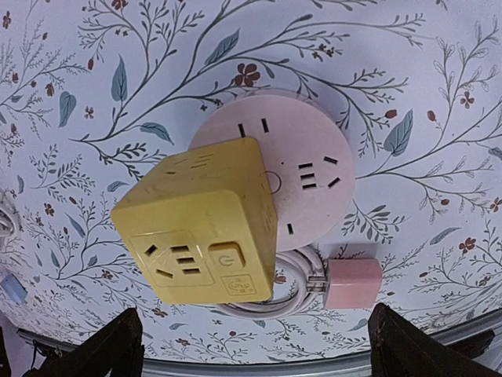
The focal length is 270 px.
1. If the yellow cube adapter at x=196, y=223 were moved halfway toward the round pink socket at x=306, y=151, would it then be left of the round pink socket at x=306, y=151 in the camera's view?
Yes
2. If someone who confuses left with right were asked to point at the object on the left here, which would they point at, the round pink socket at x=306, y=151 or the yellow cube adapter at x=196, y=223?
The round pink socket
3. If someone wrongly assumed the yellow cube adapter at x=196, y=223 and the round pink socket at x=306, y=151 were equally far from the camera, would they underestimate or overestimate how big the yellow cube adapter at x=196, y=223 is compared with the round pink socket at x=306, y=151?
Overestimate
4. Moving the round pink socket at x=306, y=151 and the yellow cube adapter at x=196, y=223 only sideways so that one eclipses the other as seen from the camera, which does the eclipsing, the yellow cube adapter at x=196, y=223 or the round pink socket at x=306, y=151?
The yellow cube adapter
